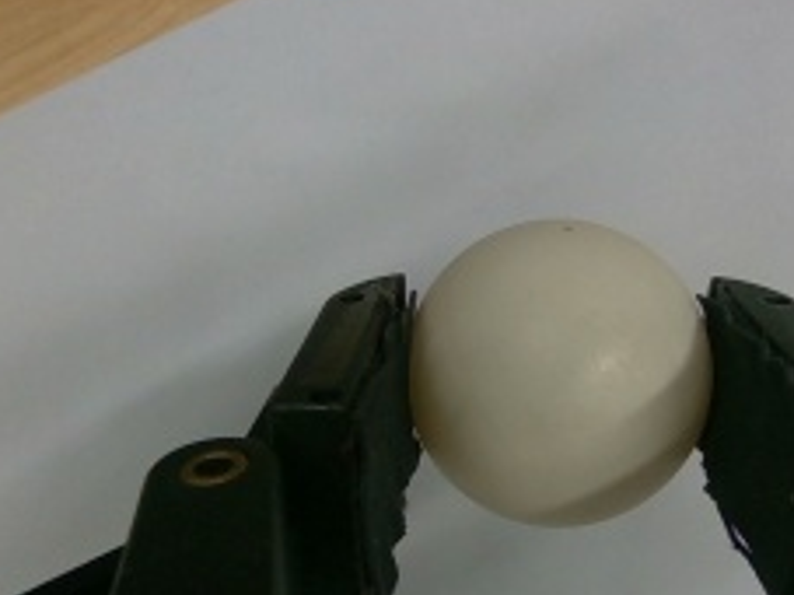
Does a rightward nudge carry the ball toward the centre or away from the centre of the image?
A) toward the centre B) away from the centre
B
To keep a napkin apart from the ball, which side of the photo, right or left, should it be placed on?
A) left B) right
A
